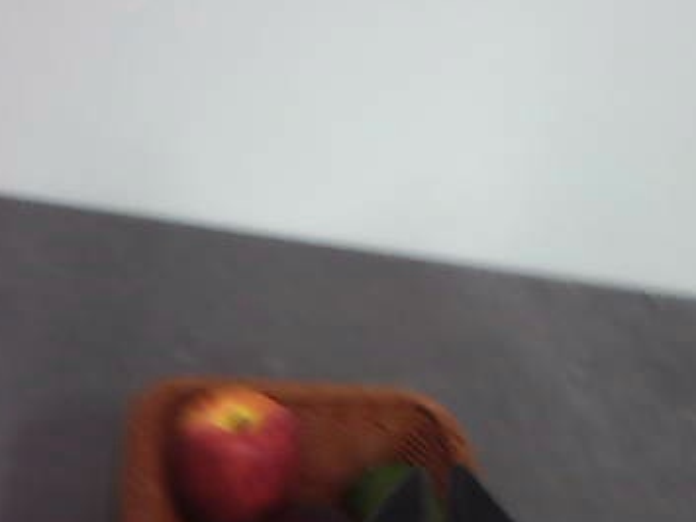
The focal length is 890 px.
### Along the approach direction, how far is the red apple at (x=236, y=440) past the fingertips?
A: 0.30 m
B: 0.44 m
A: 0.30 m

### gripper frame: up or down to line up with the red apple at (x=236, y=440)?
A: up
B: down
B: down

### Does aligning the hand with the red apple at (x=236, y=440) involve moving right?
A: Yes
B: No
B: No

